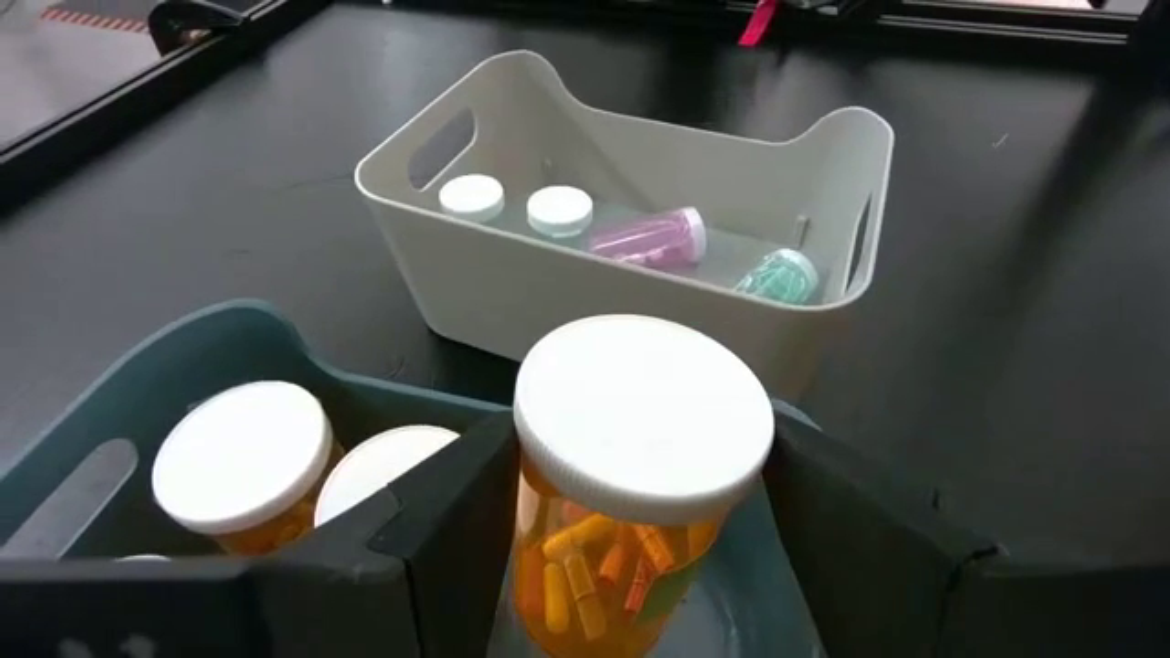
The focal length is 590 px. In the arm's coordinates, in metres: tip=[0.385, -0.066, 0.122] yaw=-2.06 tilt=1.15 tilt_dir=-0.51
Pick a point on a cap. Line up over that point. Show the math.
Cap: pixel (644, 417)
Spot straight below the gripper: (644, 437)
Error right in the picture ≈ -0.002 m
Error up in the picture ≈ -0.005 m, after correcting for the viewing angle (in raw pixels, the point is above the landing spot)
Picture right, in the arm's axes = (cos(yaw), sin(yaw)) = (cos(-2.06), sin(-2.06)) = (-0.470, -0.883)
Picture up, in the arm's axes = (-sin(yaw), cos(yaw)) = (0.883, -0.470)
Move = error right · picture right + error up · picture up = -0.002 · (-0.470, -0.883) + (-0.005) · (0.883, -0.470) = (-0.003, 0.004) m
Target = tip + move = (0.385, -0.066) + (-0.003, 0.004) = (0.382, -0.062) m
Distance to move = √((-0.003)² + 0.004²) = 0.005 m
Lined up before the move (within 0.02 m)? 0.005 < 0.02, so yes
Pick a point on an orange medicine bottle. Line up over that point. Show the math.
Orange medicine bottle: pixel (622, 532)
Spot straight below the gripper: (644, 437)
Error right in the picture ≈ -0.005 m
Error up in the picture ≈ -0.021 m
Picture right, in the arm's axes = (cos(yaw), sin(yaw)) = (cos(-2.06), sin(-2.06)) = (-0.470, -0.883)
Picture up, in the arm's axes = (-sin(yaw), cos(yaw)) = (0.883, -0.470)
Move = error right · picture right + error up · picture up = -0.005 · (-0.470, -0.883) + (-0.021) · (0.883, -0.470) = (-0.016, 0.014) m
Target = tip + move = (0.385, -0.066) + (-0.016, 0.014) = (0.369, -0.052) m
Distance to move = √((-0.016)² + 0.014²) = 0.021 m
Lined up before the move (within 0.02 m)? 0.021 ≥ 0.02, so no
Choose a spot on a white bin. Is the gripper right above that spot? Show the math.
White bin: pixel (549, 280)
Spot straight below the gripper: (644, 437)
Error right in the picture ≈ -0.022 m
Error up in the picture ≈ 0.099 m
Picture right, in the arm's axes = (cos(yaw), sin(yaw)) = (cos(-2.06), sin(-2.06)) = (-0.470, -0.883)
Picture up, in the arm's axes = (-sin(yaw), cos(yaw)) = (0.883, -0.470)
Move = error right · picture right + error up · picture up = -0.022 · (-0.470, -0.883) + 0.099 · (0.883, -0.470) = (0.098, -0.027) m
Target = tip + move = (0.385, -0.066) + (0.098, -0.027) = (0.483, -0.093) m
Distance to move = √(0.098² + (-0.027)²) = 0.102 m
Lined up (within 0.02 m)? 0.102 ≥ 0.02, so no
